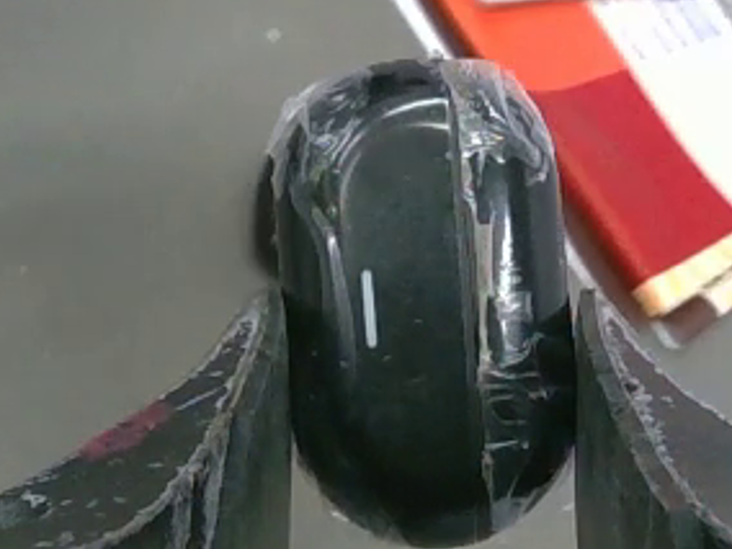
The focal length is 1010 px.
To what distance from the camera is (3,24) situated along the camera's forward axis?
336mm

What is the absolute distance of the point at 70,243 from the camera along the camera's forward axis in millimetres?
314

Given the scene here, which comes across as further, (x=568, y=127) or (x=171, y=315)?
(x=568, y=127)

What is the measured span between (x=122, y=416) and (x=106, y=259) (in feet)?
0.161

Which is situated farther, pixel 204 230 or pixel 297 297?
pixel 204 230

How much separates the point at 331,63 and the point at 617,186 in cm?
12.7

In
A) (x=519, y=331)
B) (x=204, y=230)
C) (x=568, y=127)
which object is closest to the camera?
(x=519, y=331)

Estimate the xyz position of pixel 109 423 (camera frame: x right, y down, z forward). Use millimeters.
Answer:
(-71, 41, 296)

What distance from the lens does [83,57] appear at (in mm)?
343

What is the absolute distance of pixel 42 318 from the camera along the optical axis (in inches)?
11.84

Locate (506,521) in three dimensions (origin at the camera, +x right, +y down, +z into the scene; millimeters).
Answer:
(19, 33, 135)

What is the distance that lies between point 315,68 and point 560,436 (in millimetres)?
270

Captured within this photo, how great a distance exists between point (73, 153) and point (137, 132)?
0.023m

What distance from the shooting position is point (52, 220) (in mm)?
315

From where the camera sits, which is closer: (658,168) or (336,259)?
(336,259)

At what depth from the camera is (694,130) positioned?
454 mm

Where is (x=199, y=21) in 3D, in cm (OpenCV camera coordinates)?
(-6.0, -9.2, 36.9)

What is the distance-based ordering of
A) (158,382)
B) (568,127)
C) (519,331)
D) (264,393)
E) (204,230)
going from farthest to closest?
(568,127), (204,230), (158,382), (519,331), (264,393)

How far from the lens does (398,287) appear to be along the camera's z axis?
0.130 metres

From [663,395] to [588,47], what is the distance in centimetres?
37.3

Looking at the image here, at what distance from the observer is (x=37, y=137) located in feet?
1.062

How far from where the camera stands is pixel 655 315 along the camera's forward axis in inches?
15.32

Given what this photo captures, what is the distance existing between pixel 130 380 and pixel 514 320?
0.195m
